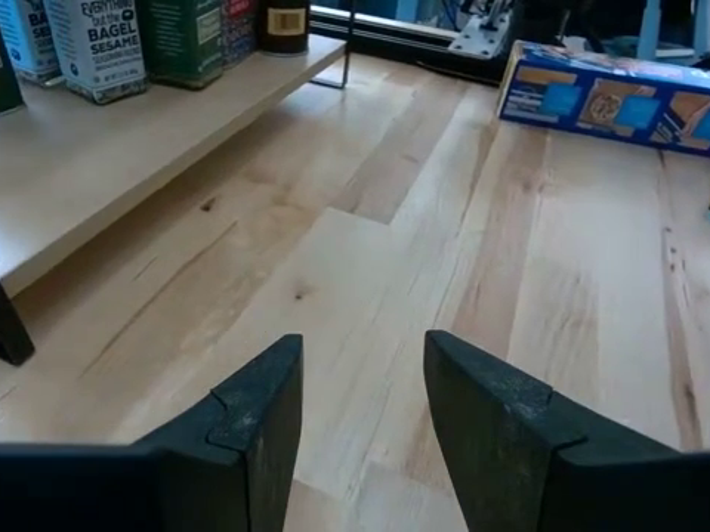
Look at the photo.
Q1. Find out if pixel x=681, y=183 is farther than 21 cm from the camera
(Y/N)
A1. Y

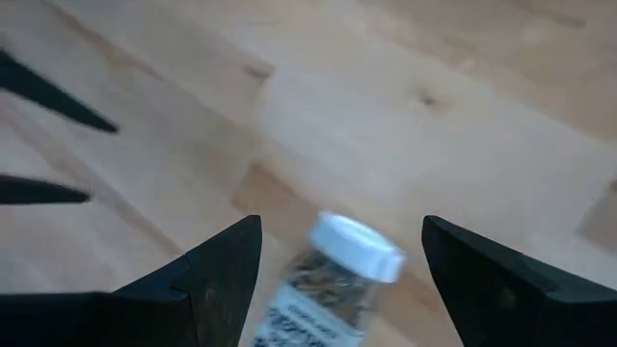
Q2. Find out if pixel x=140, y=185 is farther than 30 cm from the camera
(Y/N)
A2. N

